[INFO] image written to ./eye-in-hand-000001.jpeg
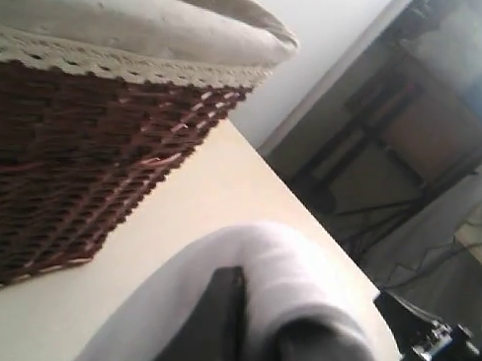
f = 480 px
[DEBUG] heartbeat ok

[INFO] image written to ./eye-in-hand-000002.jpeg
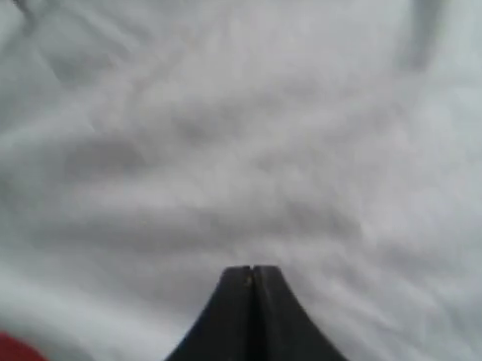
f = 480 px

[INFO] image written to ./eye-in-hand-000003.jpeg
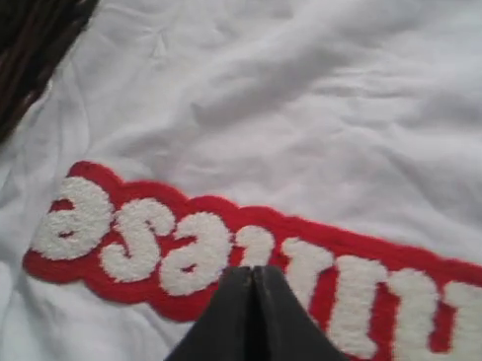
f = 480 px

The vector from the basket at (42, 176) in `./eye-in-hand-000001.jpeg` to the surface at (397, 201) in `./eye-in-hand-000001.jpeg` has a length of 98 inches.
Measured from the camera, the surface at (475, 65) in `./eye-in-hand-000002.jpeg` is 8 inches away.
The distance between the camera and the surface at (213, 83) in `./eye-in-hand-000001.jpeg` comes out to 16 inches.
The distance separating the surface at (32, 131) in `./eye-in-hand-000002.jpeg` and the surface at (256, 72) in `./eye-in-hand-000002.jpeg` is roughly 3 inches.
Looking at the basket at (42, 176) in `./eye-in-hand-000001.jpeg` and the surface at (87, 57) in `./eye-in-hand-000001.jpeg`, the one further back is the basket at (42, 176) in `./eye-in-hand-000001.jpeg`.
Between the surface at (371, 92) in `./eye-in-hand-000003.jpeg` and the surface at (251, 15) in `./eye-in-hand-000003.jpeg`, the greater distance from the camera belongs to the surface at (251, 15) in `./eye-in-hand-000003.jpeg`.
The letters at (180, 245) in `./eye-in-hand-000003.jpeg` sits 10 inches from the camera.
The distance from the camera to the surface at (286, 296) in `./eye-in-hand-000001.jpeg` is 4 inches.
